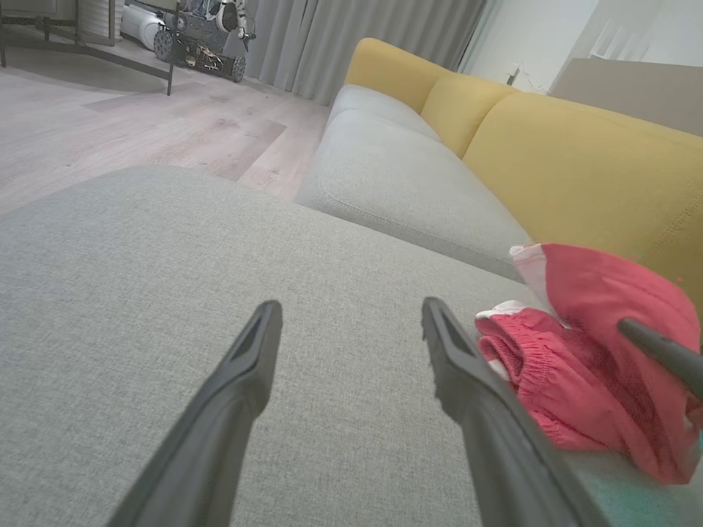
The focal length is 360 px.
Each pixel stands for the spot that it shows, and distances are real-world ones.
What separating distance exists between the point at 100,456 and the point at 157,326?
8.6 cm

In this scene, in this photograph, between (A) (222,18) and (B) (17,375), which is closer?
(B) (17,375)

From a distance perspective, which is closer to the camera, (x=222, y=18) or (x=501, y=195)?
(x=501, y=195)

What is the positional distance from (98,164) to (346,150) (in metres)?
0.818

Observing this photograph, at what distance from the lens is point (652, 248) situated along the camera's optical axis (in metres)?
0.640

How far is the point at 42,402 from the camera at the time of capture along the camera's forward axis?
0.568 ft

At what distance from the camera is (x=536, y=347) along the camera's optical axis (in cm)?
26.6

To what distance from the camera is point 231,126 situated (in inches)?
75.62

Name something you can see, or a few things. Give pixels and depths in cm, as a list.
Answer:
- yellow backrest (612, 169): 77.2 cm

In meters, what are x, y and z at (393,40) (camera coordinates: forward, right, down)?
(3.324, 0.386, -2.041)

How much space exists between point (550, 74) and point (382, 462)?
209.8cm

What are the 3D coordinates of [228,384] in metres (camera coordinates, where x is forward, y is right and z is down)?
(0.075, -0.026, 0.026)

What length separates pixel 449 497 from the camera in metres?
0.203

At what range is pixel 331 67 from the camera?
3438mm

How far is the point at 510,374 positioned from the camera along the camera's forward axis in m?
0.260

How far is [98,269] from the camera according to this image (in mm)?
259

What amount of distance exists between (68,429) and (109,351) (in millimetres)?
49

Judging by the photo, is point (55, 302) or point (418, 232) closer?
point (55, 302)
